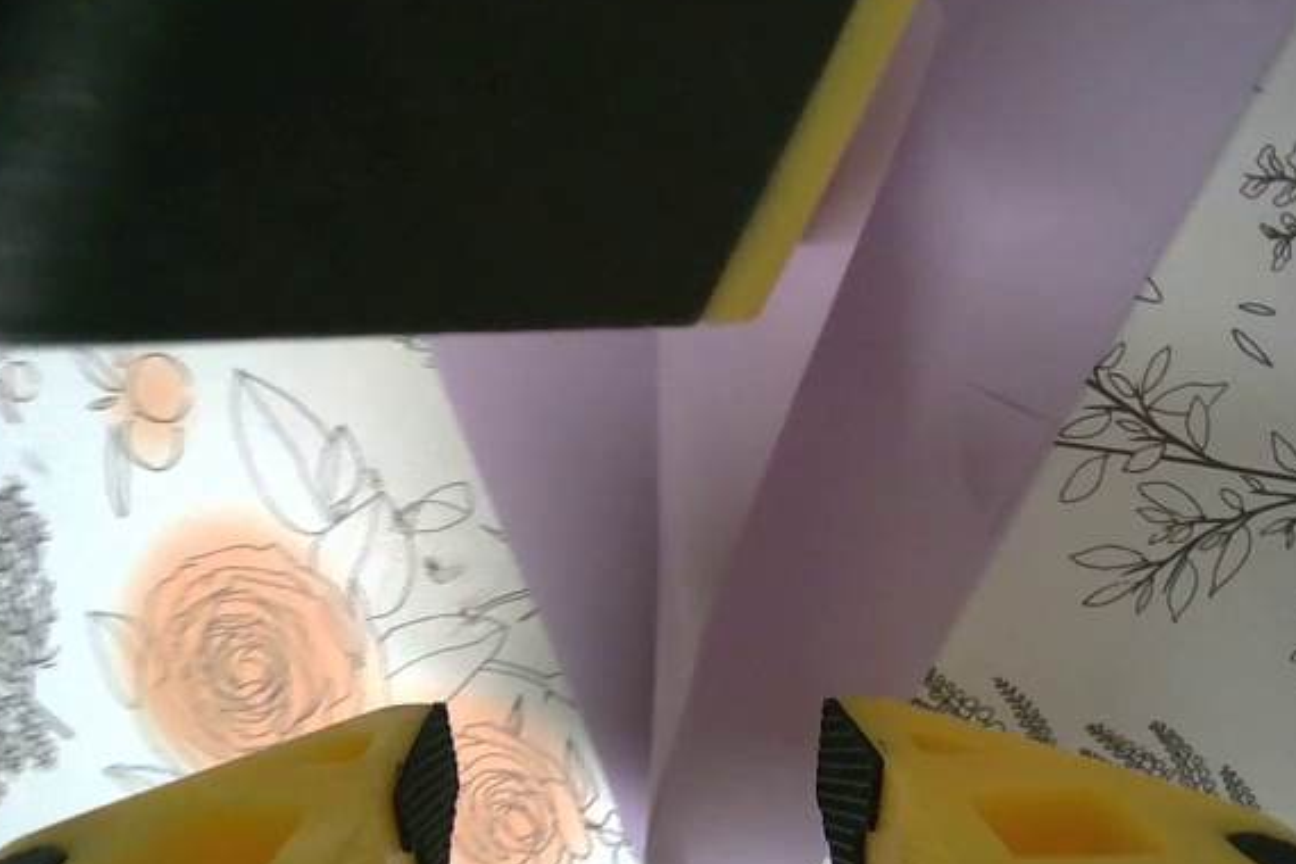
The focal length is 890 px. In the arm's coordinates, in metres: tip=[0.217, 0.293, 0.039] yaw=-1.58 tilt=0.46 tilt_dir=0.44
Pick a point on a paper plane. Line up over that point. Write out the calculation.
Paper plane: pixel (803, 542)
Spot straight below the gripper: (677, 663)
Gap right in the image ≈ 0.017 m
Gap up in the image ≈ 0.017 m
Image right, in the arm's axes = (cos(yaw), sin(yaw)) = (cos(-1.58), sin(-1.58)) = (-0.009, -1.000)
Image up, in the arm's axes = (-sin(yaw), cos(yaw)) = (1.000, -0.009)
Move = gap right · image right + gap up · image up = 0.017 · (-0.009, -1.000) + 0.017 · (1.000, -0.009) = (0.017, -0.017) m
New position = tip + move = (0.217, 0.293) + (0.017, -0.017) = (0.234, 0.276) m
Distance to move = √(0.017² + (-0.017)²) = 0.024 m
Lined up to begin with (within 0.02 m)? 0.024 ≥ 0.02, so no
